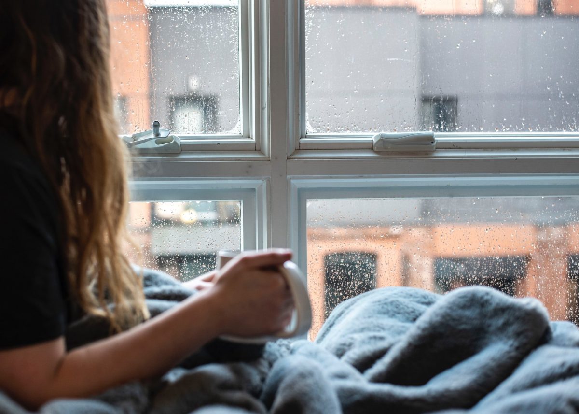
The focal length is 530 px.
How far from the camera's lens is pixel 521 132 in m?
1.24

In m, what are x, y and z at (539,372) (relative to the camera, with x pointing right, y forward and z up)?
(0.29, 0.61, -0.19)

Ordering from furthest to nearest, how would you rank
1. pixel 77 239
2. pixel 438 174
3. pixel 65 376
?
pixel 438 174 > pixel 77 239 > pixel 65 376

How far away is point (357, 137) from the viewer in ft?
3.90

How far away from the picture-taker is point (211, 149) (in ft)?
3.76

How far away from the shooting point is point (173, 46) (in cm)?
117

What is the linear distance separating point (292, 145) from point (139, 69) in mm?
376

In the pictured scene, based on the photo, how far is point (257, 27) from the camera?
3.69 feet

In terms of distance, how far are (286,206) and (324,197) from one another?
0.37ft

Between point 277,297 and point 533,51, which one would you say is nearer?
point 277,297

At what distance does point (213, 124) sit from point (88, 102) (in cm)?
50

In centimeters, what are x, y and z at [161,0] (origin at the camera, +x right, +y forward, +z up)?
(-28, 117, 45)

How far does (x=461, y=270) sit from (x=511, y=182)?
23 centimetres

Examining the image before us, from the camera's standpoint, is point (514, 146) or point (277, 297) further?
point (514, 146)

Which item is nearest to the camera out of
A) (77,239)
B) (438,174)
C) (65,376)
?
(65,376)

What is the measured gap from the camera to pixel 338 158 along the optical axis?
1134 mm

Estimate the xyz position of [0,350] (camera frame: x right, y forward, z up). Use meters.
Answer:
(-0.29, 0.53, -0.14)

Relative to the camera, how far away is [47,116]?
66cm

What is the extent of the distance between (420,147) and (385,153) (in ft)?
0.26

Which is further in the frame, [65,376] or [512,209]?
[512,209]

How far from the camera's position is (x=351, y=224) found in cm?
121

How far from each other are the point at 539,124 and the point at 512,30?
229 millimetres

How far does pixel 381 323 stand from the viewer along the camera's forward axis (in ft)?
2.68
